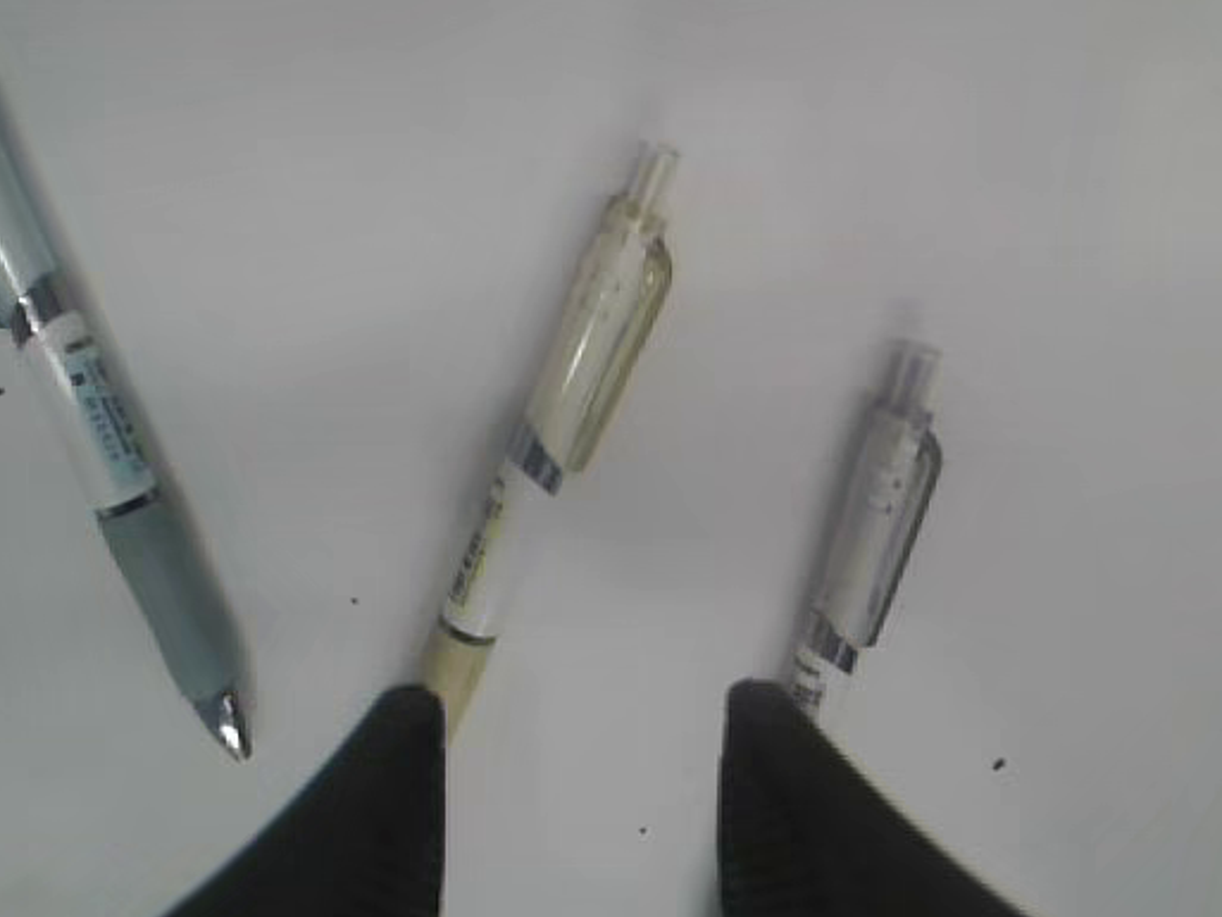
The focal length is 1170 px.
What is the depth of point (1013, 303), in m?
0.213
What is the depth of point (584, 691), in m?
0.231
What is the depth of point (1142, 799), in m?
0.244
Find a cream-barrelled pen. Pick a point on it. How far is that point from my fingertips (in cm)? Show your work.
Where the fingertips would meet: pixel (585, 770), depth ≈ 12.0 cm
Cream-barrelled pen: pixel (622, 279), depth ≈ 20.2 cm
Forward = object depth - fingertip depth = 20.2 - 12.0 = 8.2 cm
Right of the fingertips ≈ 0.8 cm
Down from the fingertips ≈ -6.3 cm
Straight-line distance = sqrt(forward^2 + right^2 + down^2) = sqrt(8.2^2 + 0.8^2 + (-6.3)^2) = 10.4 cm
